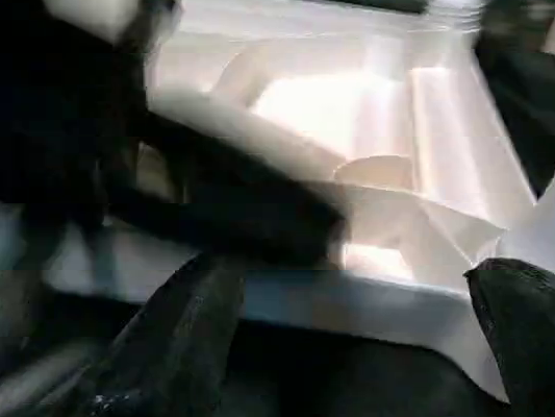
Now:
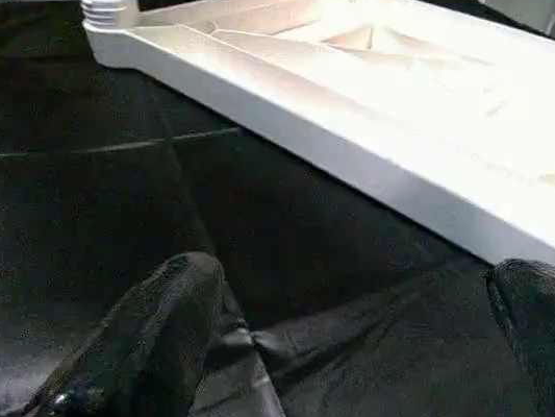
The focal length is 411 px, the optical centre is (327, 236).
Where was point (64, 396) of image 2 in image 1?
on the gripper
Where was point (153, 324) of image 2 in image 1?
on the gripper
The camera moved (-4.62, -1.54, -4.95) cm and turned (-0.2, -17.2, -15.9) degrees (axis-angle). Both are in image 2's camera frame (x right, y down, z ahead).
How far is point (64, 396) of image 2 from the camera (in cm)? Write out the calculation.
Same point in image 1: it moves with the camera, so can't triangulate
Estimated depth: about 5.5 cm
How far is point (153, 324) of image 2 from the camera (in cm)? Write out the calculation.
Same point in image 1: it moves with the camera, so can't triangulate
Estimated depth: about 6.9 cm
